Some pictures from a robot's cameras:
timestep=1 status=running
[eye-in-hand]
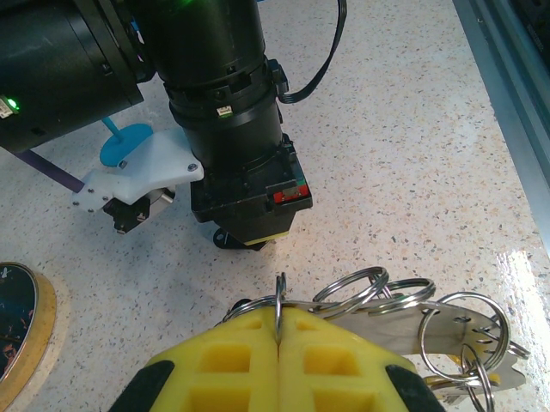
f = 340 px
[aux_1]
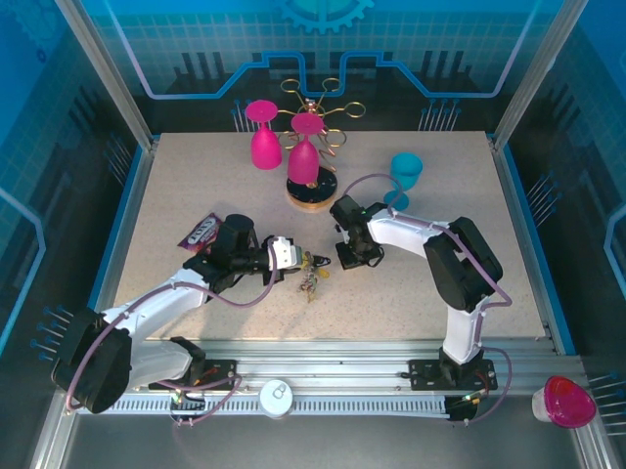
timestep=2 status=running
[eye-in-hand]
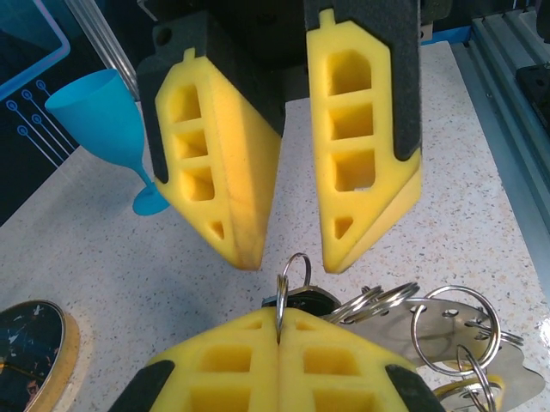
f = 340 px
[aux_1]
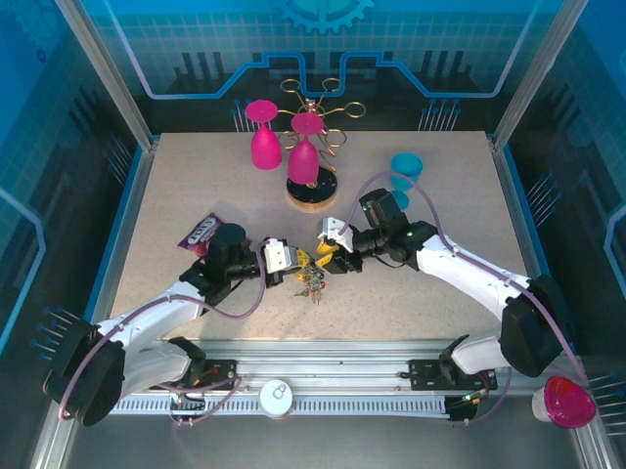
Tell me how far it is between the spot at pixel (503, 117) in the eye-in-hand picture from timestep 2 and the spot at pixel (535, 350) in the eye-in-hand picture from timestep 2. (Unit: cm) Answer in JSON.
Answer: {"answer_cm": 28.8}
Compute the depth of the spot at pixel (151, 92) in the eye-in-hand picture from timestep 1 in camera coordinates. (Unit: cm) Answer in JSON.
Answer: {"answer_cm": 48.9}
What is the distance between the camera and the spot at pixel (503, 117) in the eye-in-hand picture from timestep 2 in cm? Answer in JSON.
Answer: {"answer_cm": 39.5}
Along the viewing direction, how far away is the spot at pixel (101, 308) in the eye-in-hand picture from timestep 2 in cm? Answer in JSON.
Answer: {"answer_cm": 35.1}
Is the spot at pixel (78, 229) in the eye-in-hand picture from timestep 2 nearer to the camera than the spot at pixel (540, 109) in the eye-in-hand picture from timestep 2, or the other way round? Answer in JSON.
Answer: {"answer": "spot at pixel (540, 109) in the eye-in-hand picture from timestep 2"}
